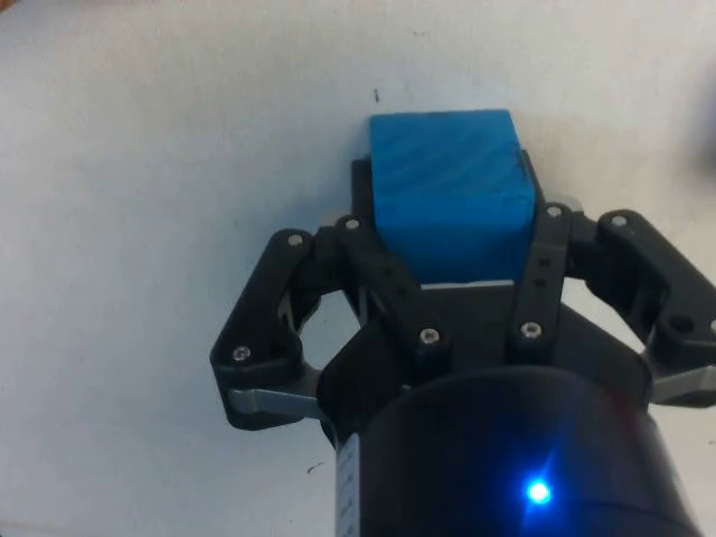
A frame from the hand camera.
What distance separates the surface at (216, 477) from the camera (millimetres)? That's 417 mm.
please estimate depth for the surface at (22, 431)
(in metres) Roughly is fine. Roughly 0.39 m from the viewpoint.
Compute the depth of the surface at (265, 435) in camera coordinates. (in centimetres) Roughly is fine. Close to 39 cm.
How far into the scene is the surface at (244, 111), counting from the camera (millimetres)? Its depth is about 242 mm.
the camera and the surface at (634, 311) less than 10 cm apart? No.
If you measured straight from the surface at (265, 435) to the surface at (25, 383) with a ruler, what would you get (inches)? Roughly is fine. I get 5 in.
